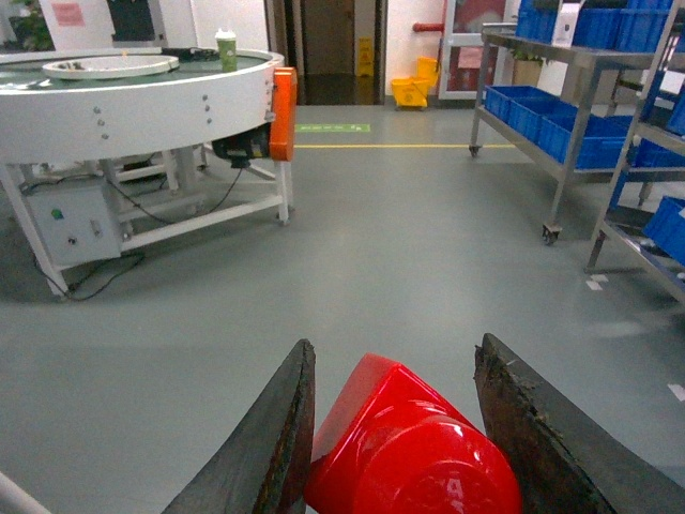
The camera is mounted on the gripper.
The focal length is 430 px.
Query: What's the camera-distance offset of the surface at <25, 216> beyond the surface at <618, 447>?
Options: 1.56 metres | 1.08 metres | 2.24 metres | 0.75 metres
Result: 1.56 metres
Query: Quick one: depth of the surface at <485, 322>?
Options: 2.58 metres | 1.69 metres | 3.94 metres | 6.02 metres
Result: 1.69 metres
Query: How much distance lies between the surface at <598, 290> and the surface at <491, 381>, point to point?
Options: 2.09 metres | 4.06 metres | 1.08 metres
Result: 2.09 metres
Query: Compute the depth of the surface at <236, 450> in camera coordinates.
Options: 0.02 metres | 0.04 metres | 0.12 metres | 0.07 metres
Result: 0.07 metres
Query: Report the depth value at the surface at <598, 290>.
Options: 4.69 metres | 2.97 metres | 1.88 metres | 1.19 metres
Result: 1.88 metres
